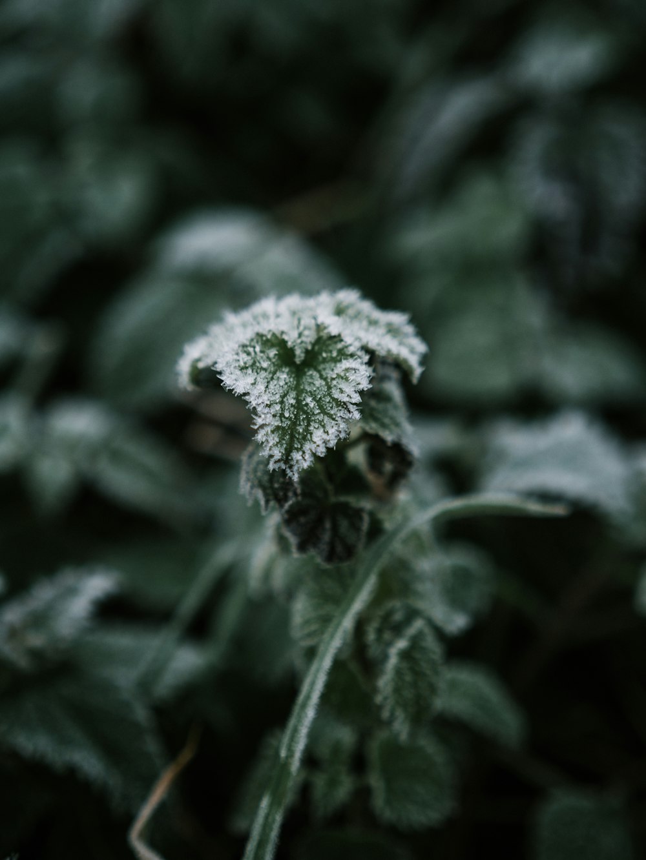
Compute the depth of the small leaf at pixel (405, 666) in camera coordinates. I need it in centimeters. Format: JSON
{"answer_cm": 17}

